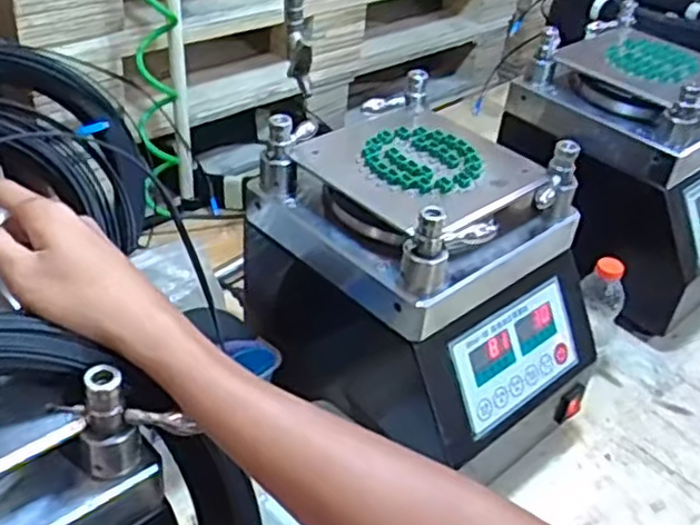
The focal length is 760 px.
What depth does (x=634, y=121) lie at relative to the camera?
0.852 metres

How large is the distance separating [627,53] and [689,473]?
0.475 m

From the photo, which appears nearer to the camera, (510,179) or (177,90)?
(510,179)

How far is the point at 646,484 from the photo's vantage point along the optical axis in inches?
29.62

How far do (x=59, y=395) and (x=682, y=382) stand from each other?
71.9cm

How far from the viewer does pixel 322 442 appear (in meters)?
0.371

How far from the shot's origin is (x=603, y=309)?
84.1 cm

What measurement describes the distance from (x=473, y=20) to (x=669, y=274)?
79.4cm

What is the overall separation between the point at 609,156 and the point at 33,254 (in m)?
0.832

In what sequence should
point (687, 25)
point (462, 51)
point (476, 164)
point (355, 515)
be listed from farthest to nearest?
1. point (462, 51)
2. point (687, 25)
3. point (476, 164)
4. point (355, 515)

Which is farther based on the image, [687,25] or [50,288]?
[687,25]

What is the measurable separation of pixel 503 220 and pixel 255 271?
0.800ft

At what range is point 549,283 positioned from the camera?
27.07 inches

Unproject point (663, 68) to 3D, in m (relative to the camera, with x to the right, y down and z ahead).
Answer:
(0.360, -0.223, 0.878)

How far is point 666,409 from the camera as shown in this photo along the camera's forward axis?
33.01 inches

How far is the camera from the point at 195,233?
1.027 metres

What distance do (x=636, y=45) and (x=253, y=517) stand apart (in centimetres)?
73.5

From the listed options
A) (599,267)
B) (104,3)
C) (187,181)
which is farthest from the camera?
(187,181)

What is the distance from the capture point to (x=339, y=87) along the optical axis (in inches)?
50.28

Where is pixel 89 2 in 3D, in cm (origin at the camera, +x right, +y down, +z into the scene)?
(-31.4, -31.3, 90.3)

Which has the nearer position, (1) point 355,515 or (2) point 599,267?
(1) point 355,515

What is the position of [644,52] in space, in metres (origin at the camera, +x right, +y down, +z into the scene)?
(0.345, -0.245, 0.894)

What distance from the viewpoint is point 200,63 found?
1.234 metres
